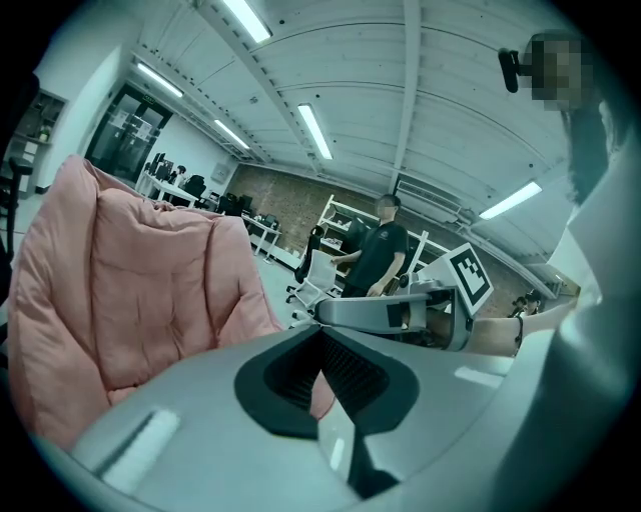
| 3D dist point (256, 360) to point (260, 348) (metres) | 0.01 |
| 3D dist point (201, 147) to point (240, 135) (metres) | 1.75 |
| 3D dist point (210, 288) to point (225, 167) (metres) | 6.27 |
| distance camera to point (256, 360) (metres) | 0.06 |
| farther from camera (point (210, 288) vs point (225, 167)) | point (225, 167) |
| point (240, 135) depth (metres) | 3.36 |
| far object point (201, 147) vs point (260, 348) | point (201, 147) |
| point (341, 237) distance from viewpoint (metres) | 3.44 |
